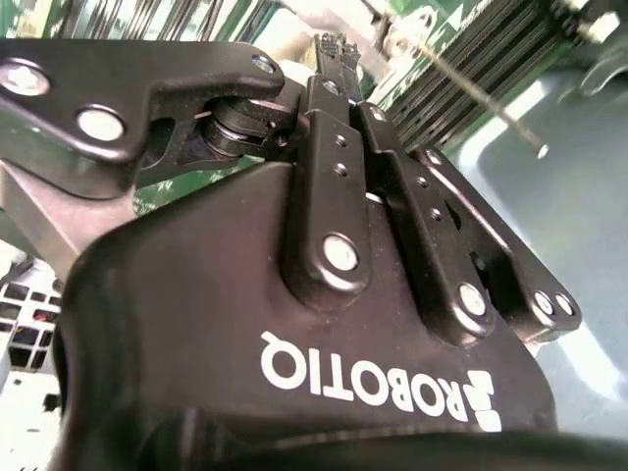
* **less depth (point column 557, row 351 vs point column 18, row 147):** Point column 18, row 147.
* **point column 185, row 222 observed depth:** 0.070 metres.
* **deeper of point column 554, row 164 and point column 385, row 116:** Point column 554, row 164.
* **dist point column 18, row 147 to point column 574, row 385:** 0.161 metres.
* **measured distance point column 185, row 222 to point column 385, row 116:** 0.088 metres.
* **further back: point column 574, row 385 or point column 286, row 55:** Point column 286, row 55.
